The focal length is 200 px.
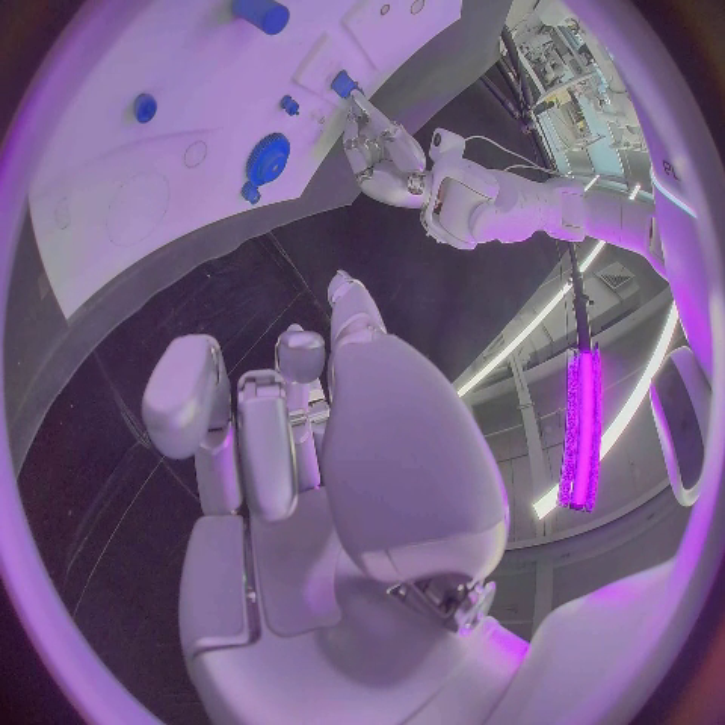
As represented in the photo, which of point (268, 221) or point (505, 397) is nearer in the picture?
point (268, 221)

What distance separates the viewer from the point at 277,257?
28.94 inches

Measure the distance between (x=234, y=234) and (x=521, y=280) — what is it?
5.212ft

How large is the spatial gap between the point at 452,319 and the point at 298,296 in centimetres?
92.5

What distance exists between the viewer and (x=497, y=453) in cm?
234.9

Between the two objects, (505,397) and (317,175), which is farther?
(505,397)

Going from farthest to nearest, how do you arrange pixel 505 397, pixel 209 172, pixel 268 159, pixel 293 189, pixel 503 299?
pixel 505 397
pixel 503 299
pixel 293 189
pixel 268 159
pixel 209 172

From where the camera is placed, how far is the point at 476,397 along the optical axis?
8.698 ft

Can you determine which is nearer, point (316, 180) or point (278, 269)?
point (316, 180)

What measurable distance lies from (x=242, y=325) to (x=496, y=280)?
142.4 centimetres

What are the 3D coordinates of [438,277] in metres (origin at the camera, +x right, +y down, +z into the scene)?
(0.468, -0.387, 1.071)

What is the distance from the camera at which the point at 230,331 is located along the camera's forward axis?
0.69m

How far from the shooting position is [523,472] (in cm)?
200.8

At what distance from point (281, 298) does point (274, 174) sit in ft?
1.98

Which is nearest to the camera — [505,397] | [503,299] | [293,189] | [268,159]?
[268,159]

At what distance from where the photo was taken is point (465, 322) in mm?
1204

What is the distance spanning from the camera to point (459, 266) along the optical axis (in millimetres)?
1050

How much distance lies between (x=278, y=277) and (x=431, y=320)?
883mm

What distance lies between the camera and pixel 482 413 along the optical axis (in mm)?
2565

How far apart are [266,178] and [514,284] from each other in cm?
150.2

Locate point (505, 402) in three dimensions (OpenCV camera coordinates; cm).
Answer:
(203.9, 44.8, 234.4)

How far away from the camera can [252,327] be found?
735mm

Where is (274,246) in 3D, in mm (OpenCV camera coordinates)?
(-327, -364, 721)
